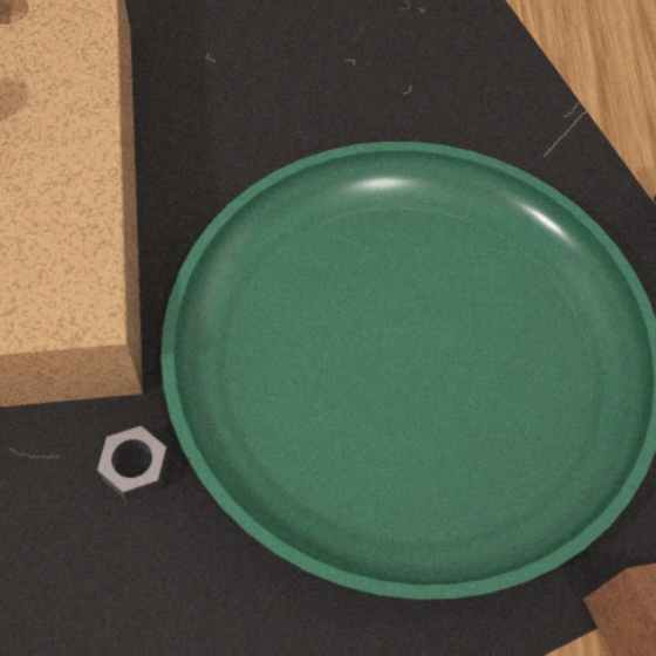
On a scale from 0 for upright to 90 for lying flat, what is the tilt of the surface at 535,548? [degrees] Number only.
49
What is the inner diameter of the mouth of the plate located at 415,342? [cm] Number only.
15.8
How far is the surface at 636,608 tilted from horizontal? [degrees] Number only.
90
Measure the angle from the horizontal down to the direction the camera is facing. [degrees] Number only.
63
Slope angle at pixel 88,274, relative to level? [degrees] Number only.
0
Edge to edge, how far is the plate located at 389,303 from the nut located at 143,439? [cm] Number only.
0.7
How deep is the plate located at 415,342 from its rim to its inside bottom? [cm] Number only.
1.4
